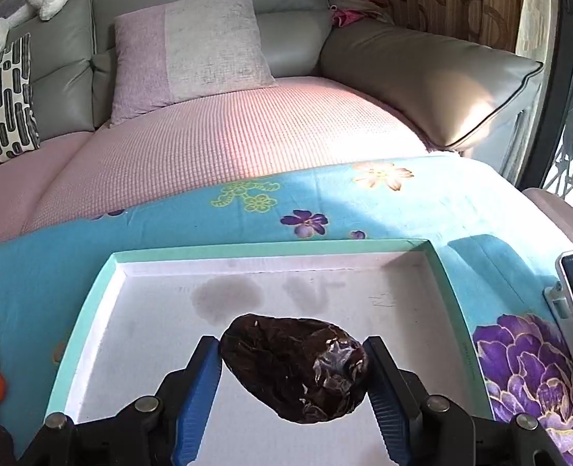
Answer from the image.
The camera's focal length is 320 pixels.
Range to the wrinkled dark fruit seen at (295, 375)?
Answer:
9.2 centimetres
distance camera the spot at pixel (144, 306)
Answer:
25.7 centimetres
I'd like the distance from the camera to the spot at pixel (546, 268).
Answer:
25.5 centimetres
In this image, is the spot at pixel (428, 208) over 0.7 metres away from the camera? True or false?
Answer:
False
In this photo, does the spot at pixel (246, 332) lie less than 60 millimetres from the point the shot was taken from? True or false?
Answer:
False
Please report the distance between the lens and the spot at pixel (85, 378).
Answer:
19.9 centimetres
